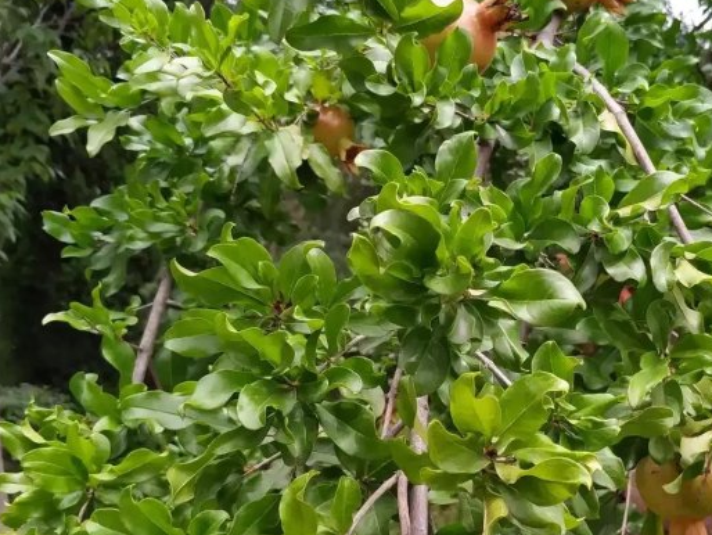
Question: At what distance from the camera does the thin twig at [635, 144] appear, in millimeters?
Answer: 1032 mm.

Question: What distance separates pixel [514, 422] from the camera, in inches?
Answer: 30.3 in.

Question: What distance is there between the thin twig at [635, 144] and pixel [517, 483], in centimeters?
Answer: 36.3 cm.

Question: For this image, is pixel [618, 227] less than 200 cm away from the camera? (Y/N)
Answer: Y.

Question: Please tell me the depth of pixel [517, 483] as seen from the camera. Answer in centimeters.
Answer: 77.8 cm.

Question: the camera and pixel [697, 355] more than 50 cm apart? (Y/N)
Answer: Y.

